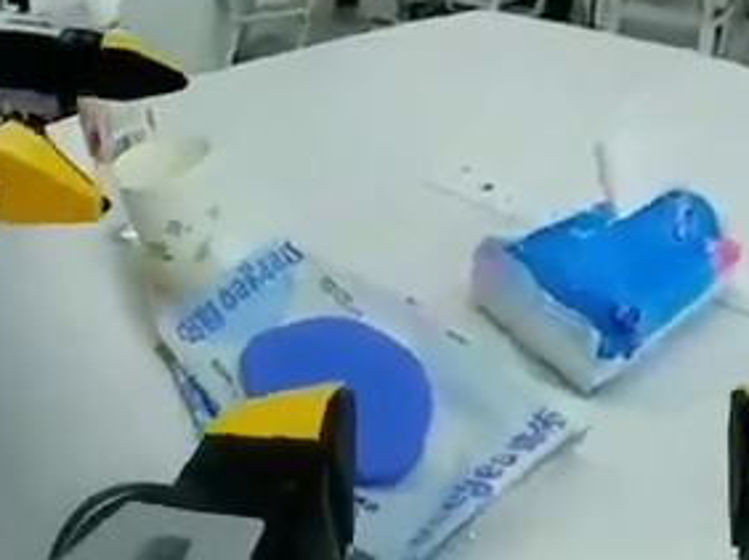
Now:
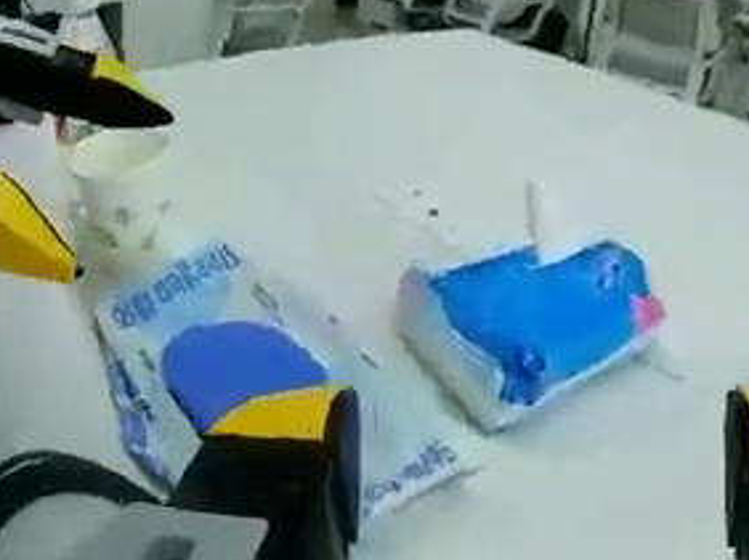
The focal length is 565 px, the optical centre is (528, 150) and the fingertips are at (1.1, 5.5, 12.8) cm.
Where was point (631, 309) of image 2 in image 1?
[708, 253]
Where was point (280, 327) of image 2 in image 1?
[356, 317]
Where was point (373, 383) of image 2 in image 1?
[461, 360]
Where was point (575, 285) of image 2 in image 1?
[651, 236]
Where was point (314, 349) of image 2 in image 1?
[396, 332]
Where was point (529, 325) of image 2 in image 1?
[618, 279]
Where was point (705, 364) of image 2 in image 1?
out of view
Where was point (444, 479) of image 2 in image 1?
[558, 444]
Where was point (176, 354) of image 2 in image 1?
[251, 360]
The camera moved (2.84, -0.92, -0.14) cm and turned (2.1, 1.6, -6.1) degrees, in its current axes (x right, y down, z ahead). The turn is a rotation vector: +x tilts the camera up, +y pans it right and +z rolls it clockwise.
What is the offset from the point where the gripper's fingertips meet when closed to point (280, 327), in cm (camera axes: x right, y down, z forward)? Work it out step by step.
In image 1: (356, 317)
Lens distortion: too large to triangulate
Depth by eye ≈ 28.8 cm
Right of the camera ≈ -14.2 cm
Down from the camera ≈ 10.1 cm
From the fingertips = (right, down, depth) − fingertips = (-14.2, 10.1, 28.8) − (1.1, 5.5, 12.8) = (-15.3, 4.6, 16.0) cm
Would the fingertips close on that exact spot? no
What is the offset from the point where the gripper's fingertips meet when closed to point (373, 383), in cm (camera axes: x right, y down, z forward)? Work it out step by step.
In image 1: (461, 360)
Lens distortion: too large to triangulate
Depth by eye ≈ 26.4 cm
Right of the camera ≈ -8.0 cm
Down from the camera ≈ 11.9 cm
From the fingertips = (right, down, depth) − fingertips = (-8.0, 11.9, 26.4) − (1.1, 5.5, 12.8) = (-9.1, 6.4, 13.6) cm
Would the fingertips close on that exact spot? no
